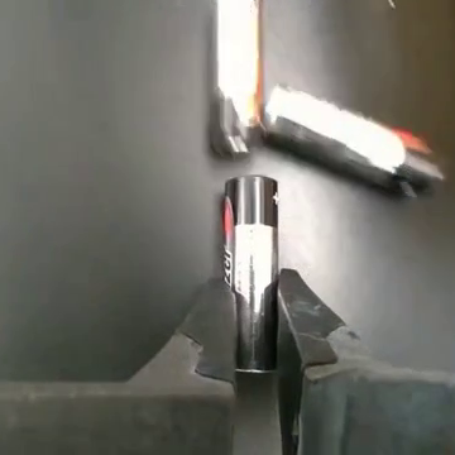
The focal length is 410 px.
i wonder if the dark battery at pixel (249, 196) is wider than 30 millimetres no
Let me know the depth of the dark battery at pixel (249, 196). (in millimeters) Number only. 101
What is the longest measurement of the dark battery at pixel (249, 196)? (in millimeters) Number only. 46
